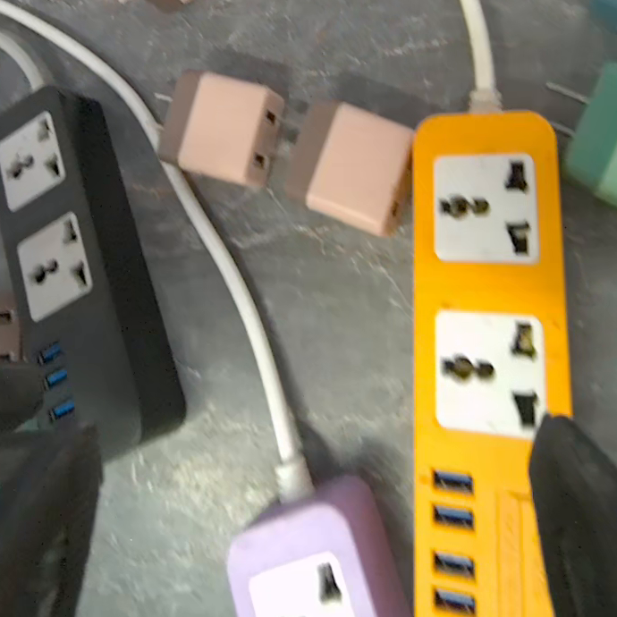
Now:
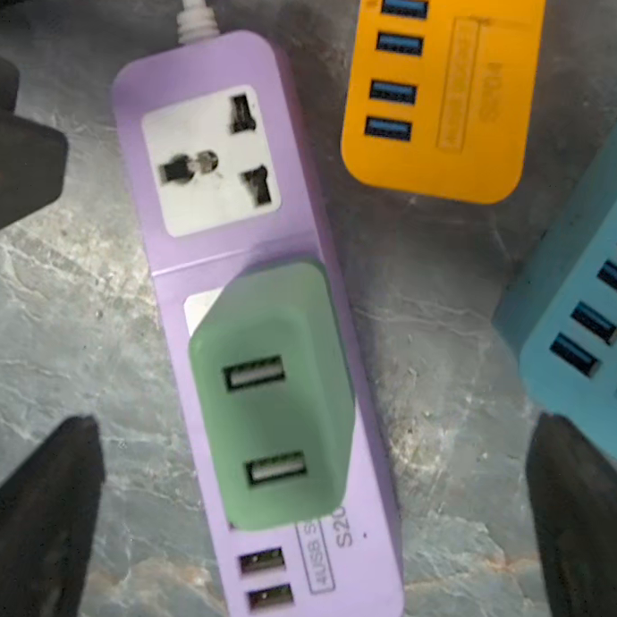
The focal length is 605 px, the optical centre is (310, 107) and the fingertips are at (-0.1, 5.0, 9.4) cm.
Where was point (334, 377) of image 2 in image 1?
out of view
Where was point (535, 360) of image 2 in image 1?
out of view
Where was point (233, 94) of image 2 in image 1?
[320, 563]
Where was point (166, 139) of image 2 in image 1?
[270, 603]
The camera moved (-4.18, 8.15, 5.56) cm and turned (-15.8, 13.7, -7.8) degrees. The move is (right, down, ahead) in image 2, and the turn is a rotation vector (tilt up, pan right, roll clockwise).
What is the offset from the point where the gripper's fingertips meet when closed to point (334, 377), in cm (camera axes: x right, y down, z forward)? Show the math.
Same point in image 1: out of view, so can't triangulate
Depth by eye ≈ 13.3 cm
Right of the camera ≈ 0.5 cm
Down from the camera ≈ 5.6 cm
From the fingertips = (right, down, depth) - fingertips = (0.5, 5.6, 13.3) - (-0.1, 5.0, 9.4) = (0.6, 0.6, 3.9) cm
Between the fingers? no
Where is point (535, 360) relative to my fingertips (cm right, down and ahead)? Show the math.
Same point in image 1: out of view, so can't triangulate
Depth by eye ≈ 15.8 cm
Right of the camera ≈ 5.9 cm
Down from the camera ≈ 6.2 cm
From the fingertips = (right, down, depth) - fingertips = (5.9, 6.2, 15.8) - (-0.1, 5.0, 9.4) = (6.0, 1.2, 6.4) cm
Between the fingers? no
